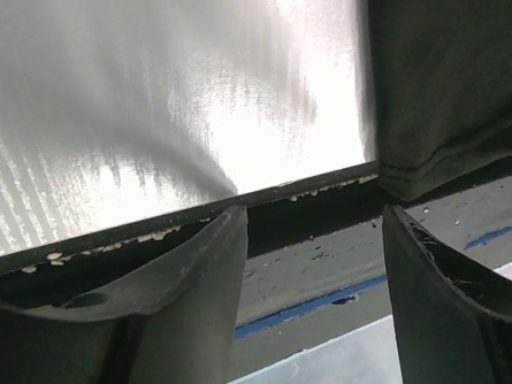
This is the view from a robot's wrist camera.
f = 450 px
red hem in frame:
No
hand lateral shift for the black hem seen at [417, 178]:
3.6 cm to the right
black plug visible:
No
